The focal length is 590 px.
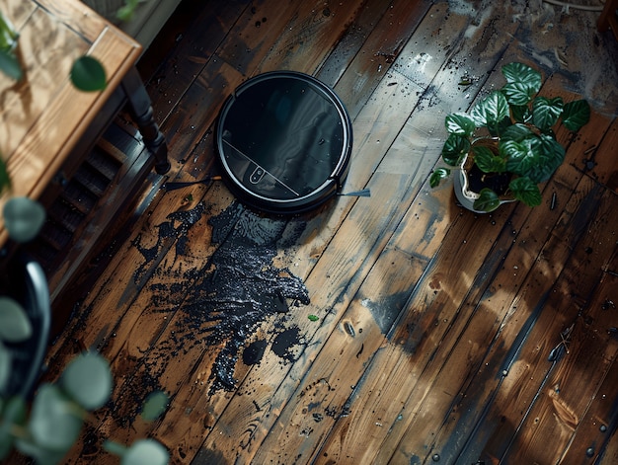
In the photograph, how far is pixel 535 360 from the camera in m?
1.89

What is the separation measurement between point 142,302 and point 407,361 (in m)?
0.86

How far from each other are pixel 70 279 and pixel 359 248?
0.89m

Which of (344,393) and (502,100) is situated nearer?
(502,100)

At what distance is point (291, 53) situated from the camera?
78.3 inches

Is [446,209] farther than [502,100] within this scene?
Yes

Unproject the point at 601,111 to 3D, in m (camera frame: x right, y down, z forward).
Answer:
(0.98, -0.41, 1.98)

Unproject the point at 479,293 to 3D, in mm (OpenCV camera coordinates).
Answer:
(551, 198, 1913)

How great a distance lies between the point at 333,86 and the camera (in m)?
1.98

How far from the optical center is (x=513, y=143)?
4.90ft

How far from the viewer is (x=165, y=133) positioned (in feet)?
6.35

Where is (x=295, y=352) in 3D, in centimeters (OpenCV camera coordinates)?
(-4, 38, 186)

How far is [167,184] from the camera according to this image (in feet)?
6.26

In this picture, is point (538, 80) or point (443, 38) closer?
point (538, 80)

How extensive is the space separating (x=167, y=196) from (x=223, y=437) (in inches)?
30.6

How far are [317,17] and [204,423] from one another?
1.37m

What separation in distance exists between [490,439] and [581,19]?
143 centimetres

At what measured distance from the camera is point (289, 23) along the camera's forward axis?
78.5 inches

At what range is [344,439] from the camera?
1834 millimetres

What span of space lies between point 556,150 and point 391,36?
77cm

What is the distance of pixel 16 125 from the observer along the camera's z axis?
123cm
